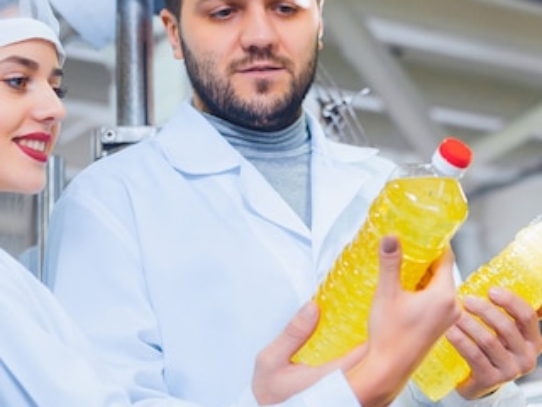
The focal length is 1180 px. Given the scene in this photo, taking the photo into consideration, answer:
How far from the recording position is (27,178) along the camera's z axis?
177 centimetres

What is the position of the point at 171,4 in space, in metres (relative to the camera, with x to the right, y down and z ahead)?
(-0.18, -0.36, 2.13)

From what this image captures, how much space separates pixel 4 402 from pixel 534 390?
732 centimetres

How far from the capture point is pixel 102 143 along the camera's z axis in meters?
2.56

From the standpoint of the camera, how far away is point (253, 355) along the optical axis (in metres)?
1.89

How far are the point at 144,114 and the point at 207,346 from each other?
0.88 metres

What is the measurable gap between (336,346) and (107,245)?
1.39 feet

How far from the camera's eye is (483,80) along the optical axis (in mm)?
9432

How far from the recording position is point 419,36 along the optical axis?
27.3 feet

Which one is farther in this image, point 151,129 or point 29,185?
point 151,129

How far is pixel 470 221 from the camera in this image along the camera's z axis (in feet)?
35.4

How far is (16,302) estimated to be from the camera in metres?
1.53

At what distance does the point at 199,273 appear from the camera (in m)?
1.93

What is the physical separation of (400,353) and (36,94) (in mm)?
700

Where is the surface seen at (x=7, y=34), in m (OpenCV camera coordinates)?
(-0.39, -0.25, 1.78)

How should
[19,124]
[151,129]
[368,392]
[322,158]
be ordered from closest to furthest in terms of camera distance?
1. [368,392]
2. [19,124]
3. [322,158]
4. [151,129]

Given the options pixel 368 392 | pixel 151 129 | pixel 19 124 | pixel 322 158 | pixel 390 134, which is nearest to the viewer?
pixel 368 392

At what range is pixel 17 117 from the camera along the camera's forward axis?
1.75 m

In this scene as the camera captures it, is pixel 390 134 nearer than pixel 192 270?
No

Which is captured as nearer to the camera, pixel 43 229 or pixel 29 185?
pixel 29 185

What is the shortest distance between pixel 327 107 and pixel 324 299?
1.09 m

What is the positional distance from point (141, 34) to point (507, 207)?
29.6 ft

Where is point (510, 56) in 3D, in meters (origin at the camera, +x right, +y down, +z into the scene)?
(1.73, -1.06, 8.50)
